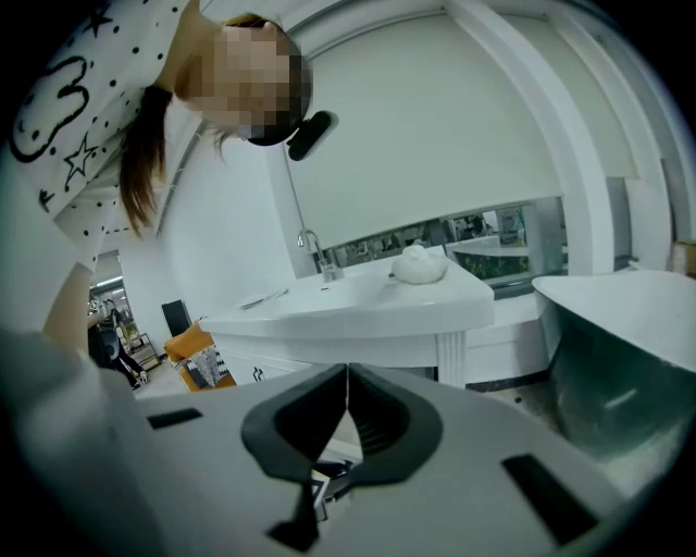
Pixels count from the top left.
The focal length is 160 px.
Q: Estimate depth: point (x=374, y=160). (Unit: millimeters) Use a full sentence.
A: Looking through the camera, point (x=374, y=160) is about 751 mm away.
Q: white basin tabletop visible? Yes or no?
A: yes
